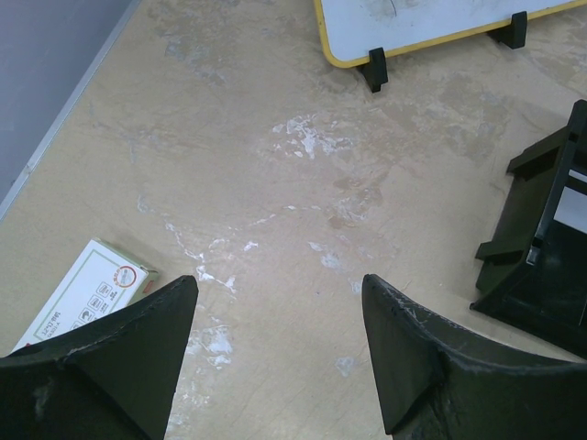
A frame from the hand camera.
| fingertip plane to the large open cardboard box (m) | not in view |
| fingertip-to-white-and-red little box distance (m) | 0.209 |
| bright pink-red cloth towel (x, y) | not in frame |
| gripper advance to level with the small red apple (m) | no small red apple visible |
